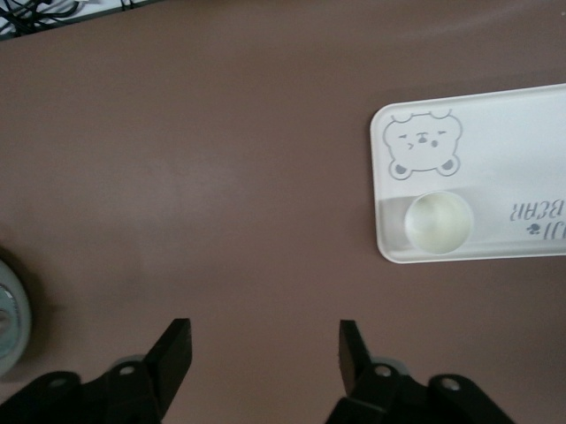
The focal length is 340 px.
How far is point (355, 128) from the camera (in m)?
0.482
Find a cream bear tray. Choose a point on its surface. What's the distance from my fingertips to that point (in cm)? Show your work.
Where the fingertips would meet: pixel (264, 345), depth ~ 16.4 cm
Cream bear tray: pixel (470, 167), depth ~ 46.2 cm
Forward = object depth - fingertip depth = 46.2 - 16.4 = 29.8 cm
Right of the fingertips ~ 26.1 cm
Down from the fingertips ~ -12.8 cm
Distance = sqrt(forward**2 + right**2 + down**2) = sqrt(29.8**2 + 26.1**2 + (-12.8)**2) = 41.6 cm
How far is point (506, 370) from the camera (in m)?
0.485
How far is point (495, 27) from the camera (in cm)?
44.2
